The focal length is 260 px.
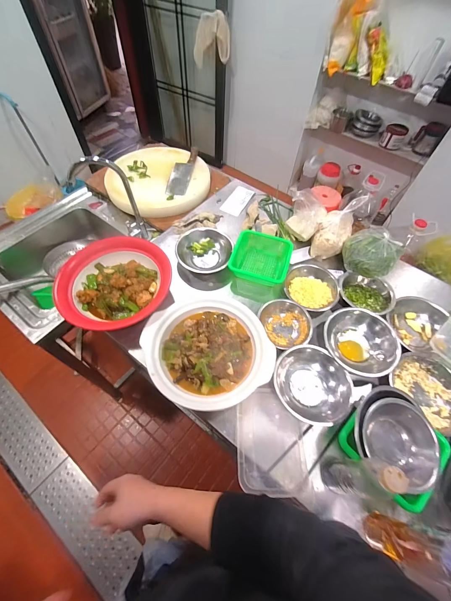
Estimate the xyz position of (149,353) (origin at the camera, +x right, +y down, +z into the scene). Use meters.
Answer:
(-0.185, 0.128, 0.636)

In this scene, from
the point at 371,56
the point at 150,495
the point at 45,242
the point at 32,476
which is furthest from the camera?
the point at 371,56

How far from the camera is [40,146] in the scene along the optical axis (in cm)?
213.3

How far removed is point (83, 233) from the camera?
1.172m

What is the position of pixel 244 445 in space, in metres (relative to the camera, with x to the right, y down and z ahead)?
(0.041, 0.320, 0.580)

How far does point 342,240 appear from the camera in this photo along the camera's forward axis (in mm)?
859

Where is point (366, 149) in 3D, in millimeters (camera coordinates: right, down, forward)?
(1027, -1100, 1915)

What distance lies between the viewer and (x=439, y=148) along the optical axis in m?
1.602

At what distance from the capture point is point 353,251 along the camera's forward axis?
2.617 feet

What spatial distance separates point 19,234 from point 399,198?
230.2 cm

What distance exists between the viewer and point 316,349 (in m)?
0.655

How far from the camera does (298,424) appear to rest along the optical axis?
603 millimetres

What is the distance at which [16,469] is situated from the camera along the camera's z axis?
3.928ft

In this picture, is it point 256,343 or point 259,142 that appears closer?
point 256,343

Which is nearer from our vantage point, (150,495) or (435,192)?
(150,495)

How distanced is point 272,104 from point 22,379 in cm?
258.6

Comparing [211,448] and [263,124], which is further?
[263,124]

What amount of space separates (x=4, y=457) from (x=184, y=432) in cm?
81.6

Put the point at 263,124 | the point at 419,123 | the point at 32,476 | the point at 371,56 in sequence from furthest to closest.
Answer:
the point at 263,124, the point at 419,123, the point at 371,56, the point at 32,476

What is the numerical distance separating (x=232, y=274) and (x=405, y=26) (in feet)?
5.964

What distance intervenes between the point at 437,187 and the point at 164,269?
2008mm

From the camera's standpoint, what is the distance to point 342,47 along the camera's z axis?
159.0cm

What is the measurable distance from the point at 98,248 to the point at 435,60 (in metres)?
2.058
